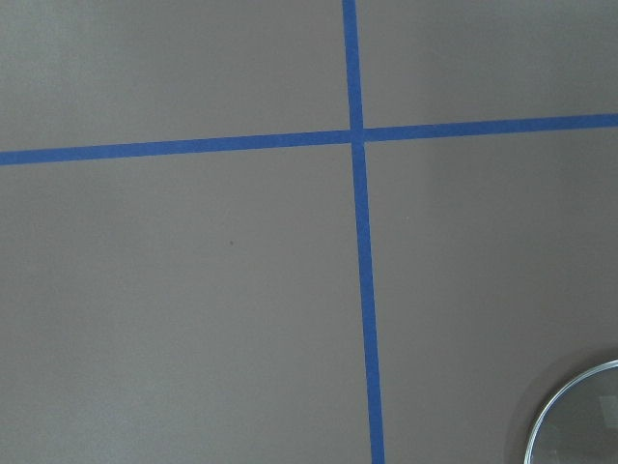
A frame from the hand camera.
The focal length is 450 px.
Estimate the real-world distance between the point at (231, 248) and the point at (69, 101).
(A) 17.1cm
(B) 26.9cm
(A)
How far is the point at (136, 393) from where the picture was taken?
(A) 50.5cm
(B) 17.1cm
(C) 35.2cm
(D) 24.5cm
(C)
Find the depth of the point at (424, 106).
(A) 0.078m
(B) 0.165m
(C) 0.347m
(C)
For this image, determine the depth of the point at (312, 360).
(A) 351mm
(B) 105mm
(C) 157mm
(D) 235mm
(A)
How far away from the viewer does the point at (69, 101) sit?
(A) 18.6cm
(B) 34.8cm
(B)
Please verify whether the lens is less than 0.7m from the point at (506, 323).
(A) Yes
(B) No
(A)
